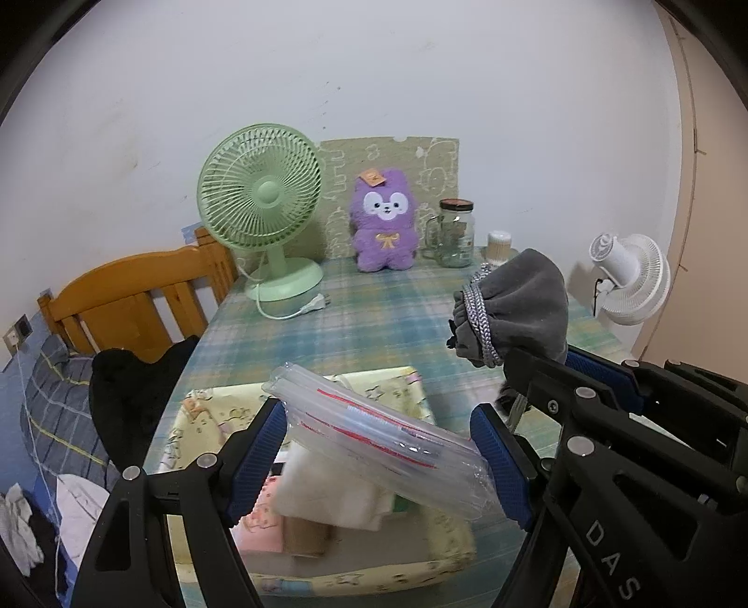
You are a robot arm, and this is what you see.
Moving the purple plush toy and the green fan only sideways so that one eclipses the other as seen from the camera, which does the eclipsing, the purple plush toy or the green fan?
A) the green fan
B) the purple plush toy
A)
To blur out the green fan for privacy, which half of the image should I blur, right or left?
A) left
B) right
A)
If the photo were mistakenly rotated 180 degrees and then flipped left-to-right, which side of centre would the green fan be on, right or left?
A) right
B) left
B)
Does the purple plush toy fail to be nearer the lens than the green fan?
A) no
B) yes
B)
